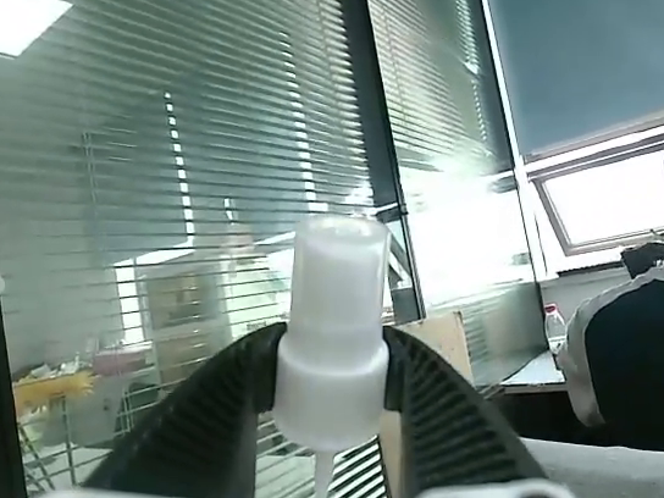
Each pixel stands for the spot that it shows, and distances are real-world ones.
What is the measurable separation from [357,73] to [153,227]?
63.2 cm

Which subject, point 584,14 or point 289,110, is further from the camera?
point 584,14

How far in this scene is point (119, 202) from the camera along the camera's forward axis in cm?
73.1

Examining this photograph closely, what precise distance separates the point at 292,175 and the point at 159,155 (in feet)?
0.852

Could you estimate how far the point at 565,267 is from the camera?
1.942m

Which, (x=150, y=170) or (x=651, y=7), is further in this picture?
(x=651, y=7)

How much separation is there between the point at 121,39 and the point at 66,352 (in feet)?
1.405

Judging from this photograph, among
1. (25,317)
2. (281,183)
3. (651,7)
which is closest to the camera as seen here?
(25,317)

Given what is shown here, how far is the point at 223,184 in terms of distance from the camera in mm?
870

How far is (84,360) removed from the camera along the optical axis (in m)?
0.660

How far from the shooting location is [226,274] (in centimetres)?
84.0

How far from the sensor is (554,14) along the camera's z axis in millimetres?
1782

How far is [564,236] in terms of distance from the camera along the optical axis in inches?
76.03

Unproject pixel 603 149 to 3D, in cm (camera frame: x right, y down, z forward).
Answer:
(88.3, -32.4, 175.2)

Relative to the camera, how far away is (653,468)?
14.73 inches

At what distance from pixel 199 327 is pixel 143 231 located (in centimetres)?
15.4

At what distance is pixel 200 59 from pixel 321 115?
0.893 ft

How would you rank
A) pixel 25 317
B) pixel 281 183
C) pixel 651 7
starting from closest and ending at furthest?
pixel 25 317, pixel 281 183, pixel 651 7

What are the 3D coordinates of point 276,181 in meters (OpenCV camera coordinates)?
(-0.095, -0.116, 0.954)

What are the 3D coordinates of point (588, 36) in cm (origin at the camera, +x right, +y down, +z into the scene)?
(82.0, -68.0, 172.9)

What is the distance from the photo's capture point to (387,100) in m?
1.264

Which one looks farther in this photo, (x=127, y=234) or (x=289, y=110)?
(x=289, y=110)

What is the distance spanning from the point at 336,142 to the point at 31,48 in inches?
21.84
